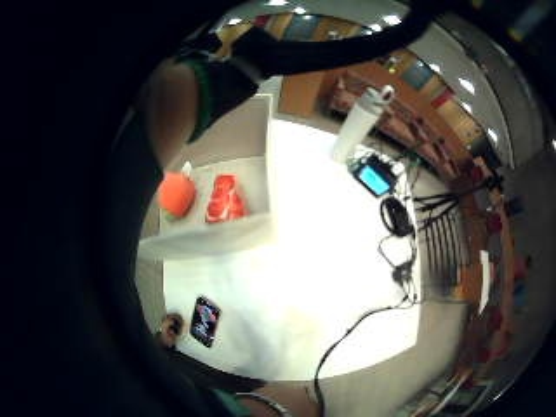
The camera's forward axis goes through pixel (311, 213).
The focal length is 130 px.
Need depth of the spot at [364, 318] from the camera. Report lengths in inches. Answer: Roughly 11.8 inches from the viewpoint.
